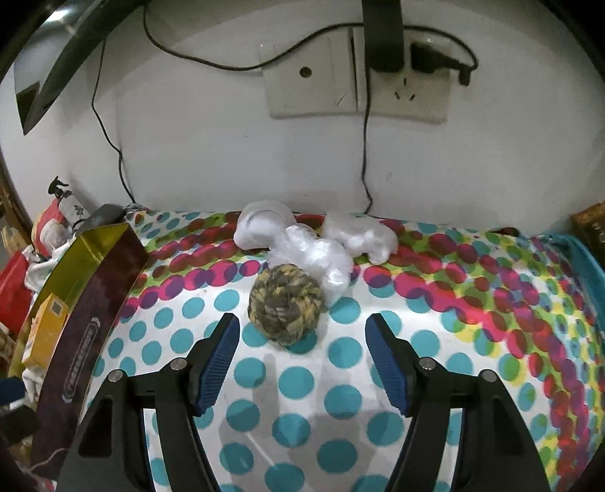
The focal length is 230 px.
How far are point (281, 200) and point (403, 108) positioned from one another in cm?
17.3

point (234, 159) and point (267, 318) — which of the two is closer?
point (267, 318)

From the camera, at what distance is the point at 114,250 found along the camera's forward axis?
7.64 inches

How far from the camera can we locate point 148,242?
0.919 feet

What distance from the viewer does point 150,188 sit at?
30.9 cm

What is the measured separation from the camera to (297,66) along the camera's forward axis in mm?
153

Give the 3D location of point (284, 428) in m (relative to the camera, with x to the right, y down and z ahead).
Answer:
(-0.011, 0.109, 0.118)

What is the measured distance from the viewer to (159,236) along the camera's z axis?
0.933 feet

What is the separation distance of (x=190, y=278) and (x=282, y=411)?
0.160m

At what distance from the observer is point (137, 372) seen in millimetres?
148

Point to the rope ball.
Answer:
(286, 304)

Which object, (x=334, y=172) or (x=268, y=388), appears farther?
(x=334, y=172)

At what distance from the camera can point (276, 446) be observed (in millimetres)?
109

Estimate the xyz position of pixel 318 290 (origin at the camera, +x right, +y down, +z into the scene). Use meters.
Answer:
(0.011, 0.021, 0.145)

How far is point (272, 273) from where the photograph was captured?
5.74 inches

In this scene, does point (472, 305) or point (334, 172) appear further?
point (334, 172)

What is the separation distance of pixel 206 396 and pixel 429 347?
5.80 inches

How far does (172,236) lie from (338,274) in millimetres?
236
